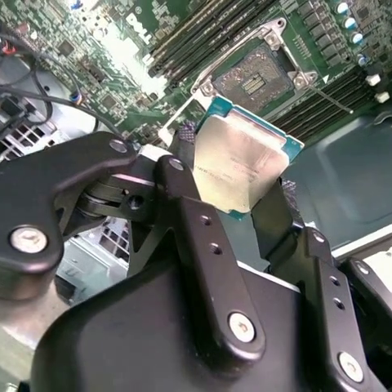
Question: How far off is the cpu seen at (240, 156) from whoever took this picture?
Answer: 142mm.

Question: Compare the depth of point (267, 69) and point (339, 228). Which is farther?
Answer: Point (267, 69).

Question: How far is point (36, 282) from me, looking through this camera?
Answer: 60mm.

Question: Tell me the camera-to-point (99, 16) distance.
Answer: 276mm.

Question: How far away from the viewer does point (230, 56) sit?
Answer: 286mm.

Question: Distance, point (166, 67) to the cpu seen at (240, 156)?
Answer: 185mm.

